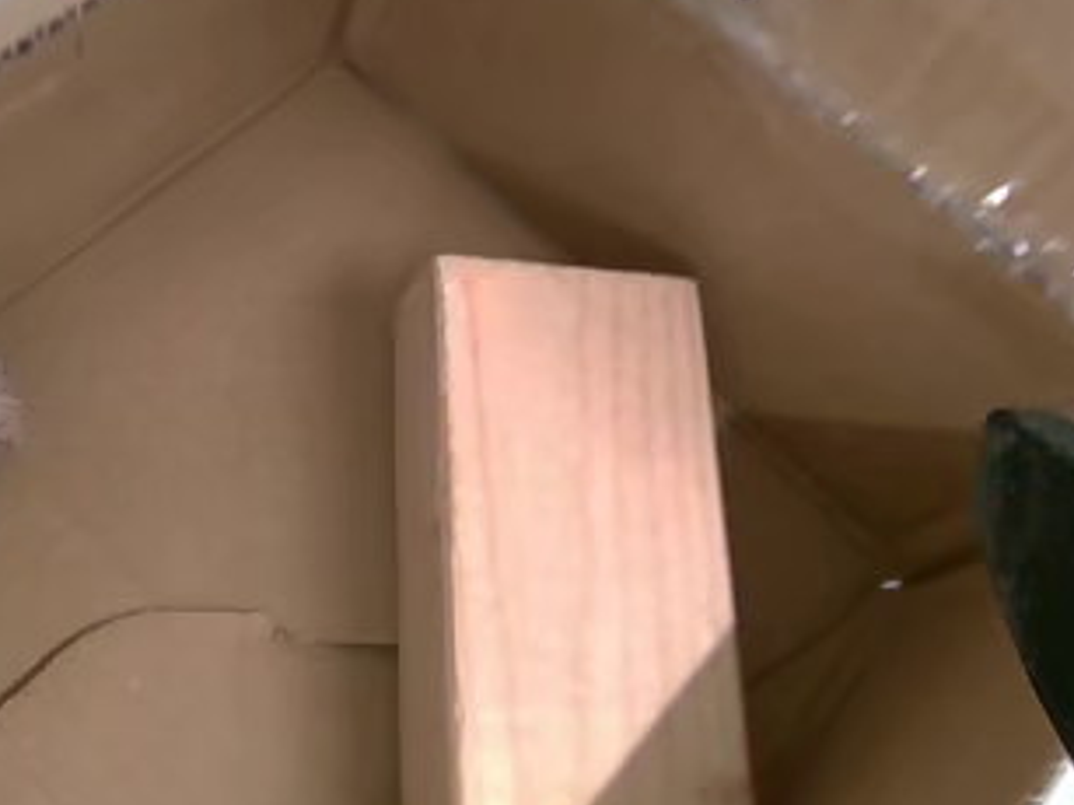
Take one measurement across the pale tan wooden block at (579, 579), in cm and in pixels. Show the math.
Actual span ≈ 6.7 cm
Edges: (398, 583), (727, 576)
Apparent span = √((727 − 398)² + (583 − 576)²) = 329 px
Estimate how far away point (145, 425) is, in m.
0.310
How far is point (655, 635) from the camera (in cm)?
26.8
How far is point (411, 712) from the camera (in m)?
0.277
